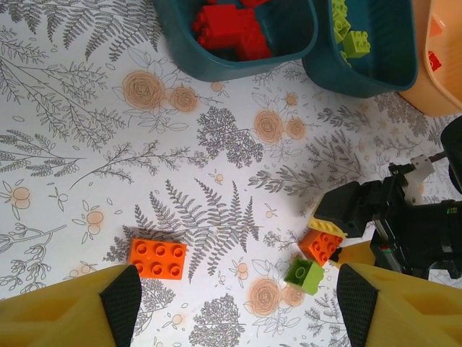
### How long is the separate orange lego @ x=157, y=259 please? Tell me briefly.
Around 48 mm long.

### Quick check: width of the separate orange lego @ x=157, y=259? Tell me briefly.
31 mm

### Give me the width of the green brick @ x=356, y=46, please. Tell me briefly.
Something like 37 mm.

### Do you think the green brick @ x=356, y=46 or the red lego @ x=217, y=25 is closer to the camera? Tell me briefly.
The red lego.

